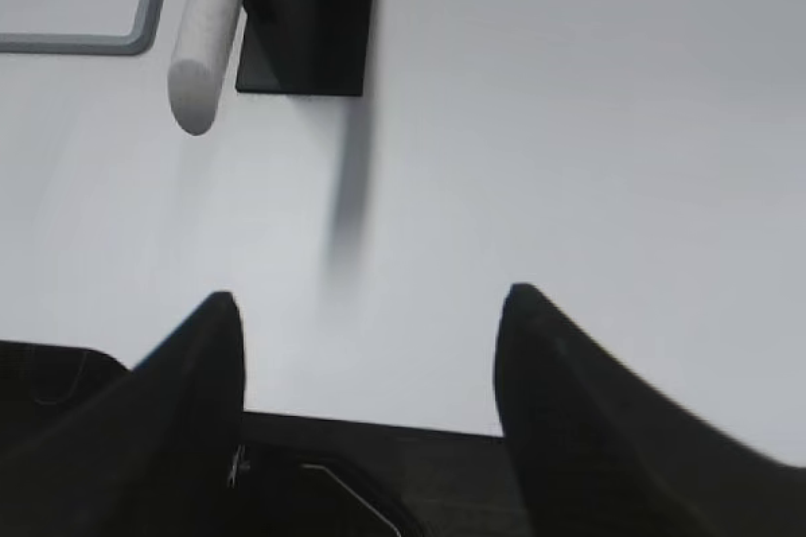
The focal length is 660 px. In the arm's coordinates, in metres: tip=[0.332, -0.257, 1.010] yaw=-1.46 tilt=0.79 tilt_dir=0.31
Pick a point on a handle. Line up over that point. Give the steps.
Handle: pixel (206, 34)
Going straight down, the gripper lands at: (453, 402)
Gap right in the image ≈ -0.075 m
Gap up in the image ≈ 0.126 m
Image right, in the arm's axes = (cos(yaw), sin(yaw)) = (cos(-1.46), sin(-1.46)) = (0.111, -0.994)
Image up, in the arm's axes = (-sin(yaw), cos(yaw)) = (0.994, 0.111)
Move = gap right × image right + gap up × image up = -0.075 × (0.111, -0.994) + 0.126 × (0.994, 0.111) = (0.117, 0.089) m
New position = tip + move = (0.332, -0.257) + (0.117, 0.089) = (0.449, -0.168) m
Distance to move = √(0.117² + 0.089²) = 0.147 m
Lined up to begin with (within 0.02 m)? 0.147 ≥ 0.02, so no
